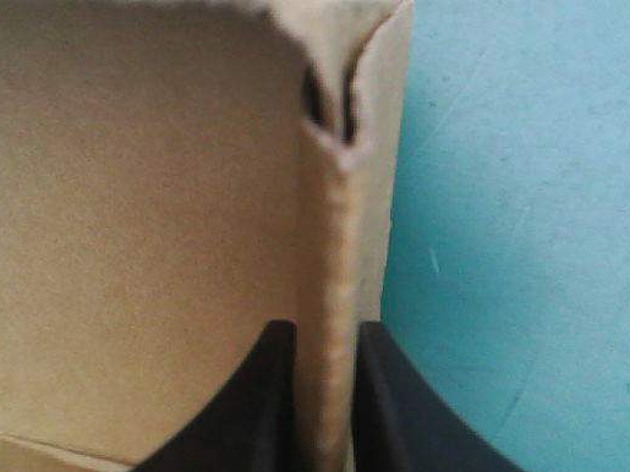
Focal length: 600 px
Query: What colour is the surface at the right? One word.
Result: Blue
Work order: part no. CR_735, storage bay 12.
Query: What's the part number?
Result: CR_735
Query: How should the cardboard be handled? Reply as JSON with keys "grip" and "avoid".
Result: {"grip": "gently pinch the wall", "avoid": "crushing or tearing the cardboard"}
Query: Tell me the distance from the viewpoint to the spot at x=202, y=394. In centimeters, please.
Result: 21.0
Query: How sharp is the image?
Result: Soft, with blurry foreground
